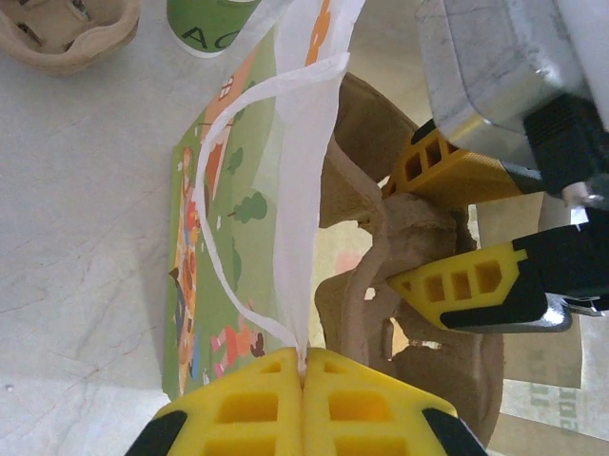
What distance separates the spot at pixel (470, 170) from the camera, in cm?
Around 14.9 cm.
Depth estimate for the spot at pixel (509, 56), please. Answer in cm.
Around 6.4 cm.
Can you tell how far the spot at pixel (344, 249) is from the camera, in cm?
Around 40.6 cm.
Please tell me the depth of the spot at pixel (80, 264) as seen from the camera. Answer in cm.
Around 29.1 cm.
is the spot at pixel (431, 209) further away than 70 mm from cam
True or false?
True.
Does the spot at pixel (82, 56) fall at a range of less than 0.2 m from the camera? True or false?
False.
